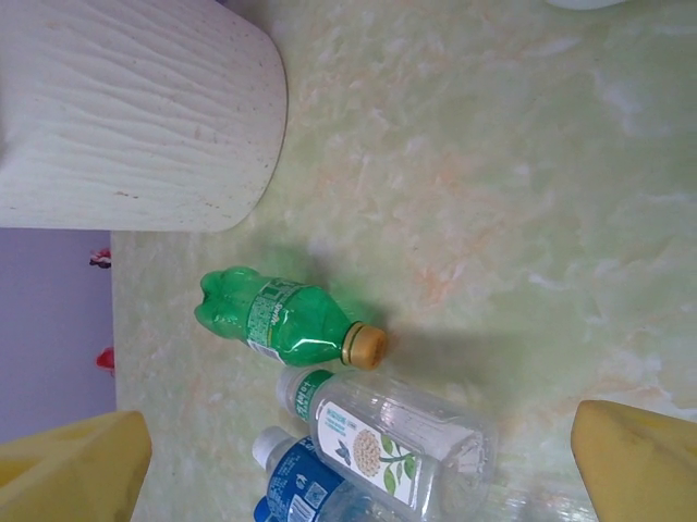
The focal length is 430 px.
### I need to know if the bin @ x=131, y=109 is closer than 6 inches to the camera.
No

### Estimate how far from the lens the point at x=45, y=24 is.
The depth of the point at x=45, y=24 is 9.4 inches.

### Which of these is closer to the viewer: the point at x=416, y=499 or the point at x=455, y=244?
Between the point at x=416, y=499 and the point at x=455, y=244, the one closer to the camera is the point at x=416, y=499.

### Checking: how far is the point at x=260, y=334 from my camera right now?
Looking through the camera, the point at x=260, y=334 is about 12.0 inches away.

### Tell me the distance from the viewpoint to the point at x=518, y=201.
The depth at the point at x=518, y=201 is 9.6 inches.

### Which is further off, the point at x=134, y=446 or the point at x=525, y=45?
Of the point at x=134, y=446 and the point at x=525, y=45, the more remote from the camera is the point at x=525, y=45.

